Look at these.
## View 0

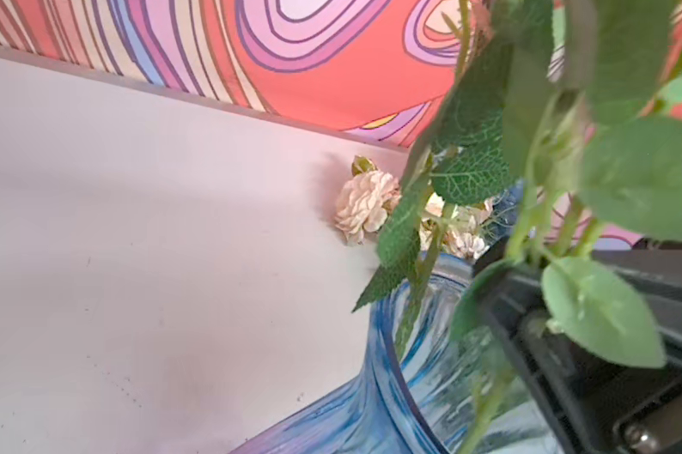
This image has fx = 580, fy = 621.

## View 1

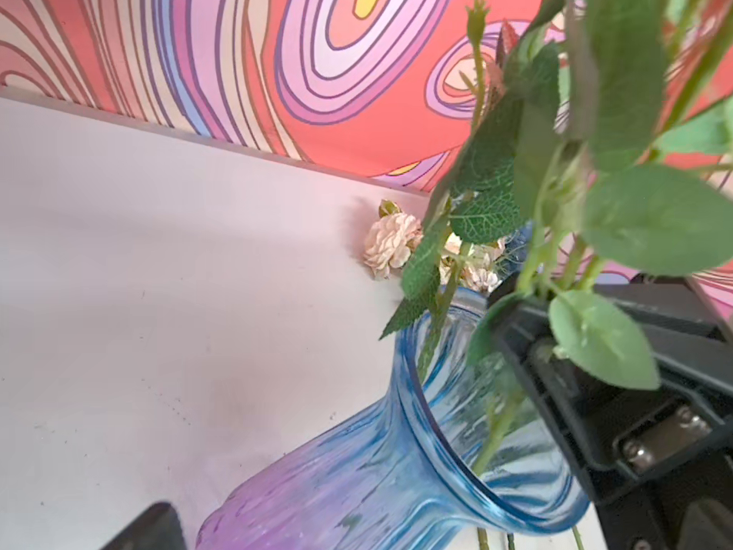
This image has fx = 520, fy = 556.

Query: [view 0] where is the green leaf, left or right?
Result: right
